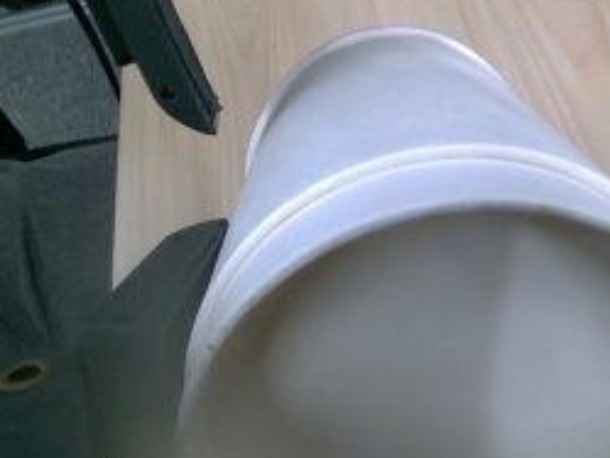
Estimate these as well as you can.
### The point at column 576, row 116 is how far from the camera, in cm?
About 24.3 centimeters.

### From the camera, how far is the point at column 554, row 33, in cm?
About 26.6 centimeters.

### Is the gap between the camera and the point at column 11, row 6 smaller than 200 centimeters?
Yep.

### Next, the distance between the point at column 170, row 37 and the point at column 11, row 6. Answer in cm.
About 141.8 centimeters.

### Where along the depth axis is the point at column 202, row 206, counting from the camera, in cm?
About 26.3 centimeters.

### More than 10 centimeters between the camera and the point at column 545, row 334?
Nope.

